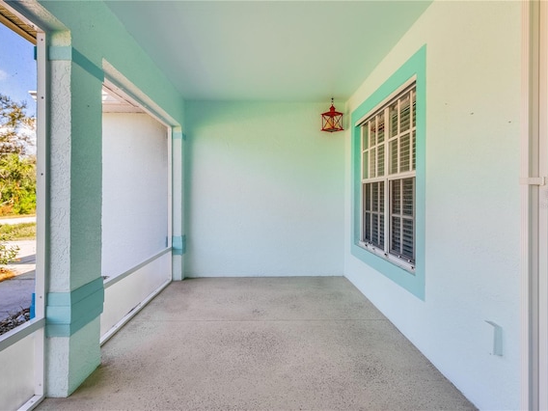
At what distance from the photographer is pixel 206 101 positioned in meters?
4.41

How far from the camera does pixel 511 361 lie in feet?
4.95

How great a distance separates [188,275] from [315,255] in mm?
2176

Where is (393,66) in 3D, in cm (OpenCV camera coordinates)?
(126, -148, 286)

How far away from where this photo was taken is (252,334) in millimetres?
2611

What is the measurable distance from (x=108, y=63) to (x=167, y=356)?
2528 mm

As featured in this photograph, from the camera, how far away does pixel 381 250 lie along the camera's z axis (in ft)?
10.9

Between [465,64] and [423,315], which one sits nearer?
[465,64]

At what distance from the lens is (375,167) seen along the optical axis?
358 cm

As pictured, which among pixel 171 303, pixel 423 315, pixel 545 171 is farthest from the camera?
pixel 171 303

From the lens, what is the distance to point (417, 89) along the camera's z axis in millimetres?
2398

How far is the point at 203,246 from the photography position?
14.6 feet

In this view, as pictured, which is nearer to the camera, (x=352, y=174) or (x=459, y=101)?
(x=459, y=101)

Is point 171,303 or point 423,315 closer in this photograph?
point 423,315

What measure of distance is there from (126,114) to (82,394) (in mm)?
3468

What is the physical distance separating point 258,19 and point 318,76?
135 centimetres

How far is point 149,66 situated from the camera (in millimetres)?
2971

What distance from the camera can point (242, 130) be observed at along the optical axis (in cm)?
443

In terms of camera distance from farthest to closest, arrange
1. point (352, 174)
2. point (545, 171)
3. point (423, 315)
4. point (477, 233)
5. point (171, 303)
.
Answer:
point (352, 174), point (171, 303), point (423, 315), point (477, 233), point (545, 171)

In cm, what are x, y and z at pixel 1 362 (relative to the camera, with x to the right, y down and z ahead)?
(-158, 91, 148)

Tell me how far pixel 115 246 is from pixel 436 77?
4.13 m

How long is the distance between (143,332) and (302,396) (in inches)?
67.3

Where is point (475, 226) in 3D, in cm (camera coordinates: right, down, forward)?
(132, 14, 179)
